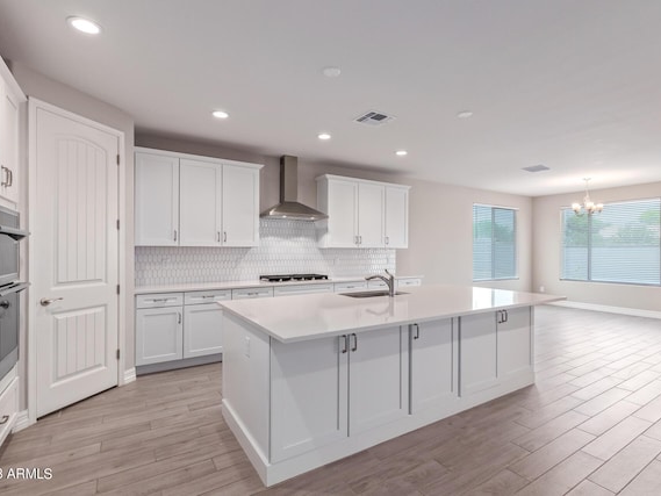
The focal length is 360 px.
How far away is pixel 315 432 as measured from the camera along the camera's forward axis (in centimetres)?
215

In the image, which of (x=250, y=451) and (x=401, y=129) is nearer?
(x=250, y=451)

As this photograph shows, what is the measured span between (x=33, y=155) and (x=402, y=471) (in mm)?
3398

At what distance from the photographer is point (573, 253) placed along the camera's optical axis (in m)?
8.06

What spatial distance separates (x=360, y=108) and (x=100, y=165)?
2.42 m

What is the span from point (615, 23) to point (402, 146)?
273 centimetres

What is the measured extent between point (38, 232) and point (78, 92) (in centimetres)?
125

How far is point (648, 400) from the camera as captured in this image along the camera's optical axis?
119 inches

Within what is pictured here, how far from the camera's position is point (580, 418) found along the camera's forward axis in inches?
107

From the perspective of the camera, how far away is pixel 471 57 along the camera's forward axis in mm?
2453

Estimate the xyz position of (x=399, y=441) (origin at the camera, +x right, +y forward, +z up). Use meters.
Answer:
(0.47, 2.42, -1.31)

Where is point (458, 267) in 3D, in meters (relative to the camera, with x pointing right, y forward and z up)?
(2.69, 7.47, -0.41)

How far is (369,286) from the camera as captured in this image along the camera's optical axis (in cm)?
551

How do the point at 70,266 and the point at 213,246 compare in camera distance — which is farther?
the point at 213,246

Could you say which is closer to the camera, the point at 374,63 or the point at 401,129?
the point at 374,63

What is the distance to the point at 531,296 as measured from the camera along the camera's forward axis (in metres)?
3.23

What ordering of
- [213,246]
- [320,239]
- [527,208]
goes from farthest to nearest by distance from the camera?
1. [527,208]
2. [320,239]
3. [213,246]

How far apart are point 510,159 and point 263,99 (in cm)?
381

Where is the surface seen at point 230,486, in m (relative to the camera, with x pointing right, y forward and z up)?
(-0.55, 2.01, -1.31)

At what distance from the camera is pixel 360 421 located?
2315 millimetres

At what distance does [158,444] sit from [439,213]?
20.1ft

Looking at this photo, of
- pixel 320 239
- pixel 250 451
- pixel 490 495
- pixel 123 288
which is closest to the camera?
pixel 490 495

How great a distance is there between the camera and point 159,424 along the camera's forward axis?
274cm
